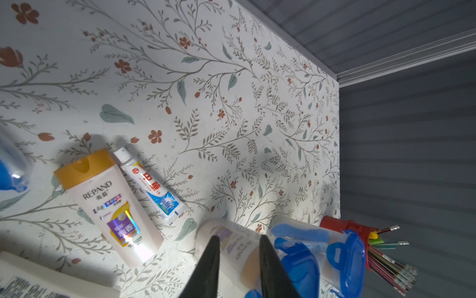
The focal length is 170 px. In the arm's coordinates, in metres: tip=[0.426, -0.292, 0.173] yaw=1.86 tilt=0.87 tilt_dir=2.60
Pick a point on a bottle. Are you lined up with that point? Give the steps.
Bottle: at (239, 248)
Where the gripper would land, going straight down: (160, 200)
Gap right in the picture: about 0.058 m
Gap up in the picture: about -0.042 m
Picture right, in the arm's axes = (cos(yaw), sin(yaw)) = (cos(1.86), sin(1.86)) = (-0.285, 0.958)
Picture up, in the arm's axes = (-sin(yaw), cos(yaw)) = (-0.958, -0.285)
Move = gap right * picture right + gap up * picture up = 0.058 * (-0.285, 0.958) + (-0.042) * (-0.958, -0.285) = (0.024, 0.068) m
Goal = tip + move = (0.426, -0.292) + (0.024, 0.068) = (0.450, -0.224) m
Distance to move = sqrt(0.024^2 + 0.068^2) = 0.072 m
Lined up (within 0.02 m)? 0.072 >= 0.02, so no
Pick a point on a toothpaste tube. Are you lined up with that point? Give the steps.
Toothpaste tube: at (152, 188)
Where the gripper would land, going straight down: (160, 200)
Gap right in the picture: about -0.012 m
Gap up in the picture: about 0.016 m
Picture right, in the arm's axes = (cos(yaw), sin(yaw)) = (cos(1.86), sin(1.86)) = (-0.285, 0.958)
Picture up, in the arm's axes = (-sin(yaw), cos(yaw)) = (-0.958, -0.285)
Move = gap right * picture right + gap up * picture up = -0.012 * (-0.285, 0.958) + 0.016 * (-0.958, -0.285) = (-0.012, -0.016) m
Goal = tip + move = (0.426, -0.292) + (-0.012, -0.016) = (0.414, -0.308) m
Distance to move = sqrt((-0.012)^2 + (-0.016)^2) = 0.02000 m
Lined up (within 0.02 m)? 0.02000 >= 0.02, so no
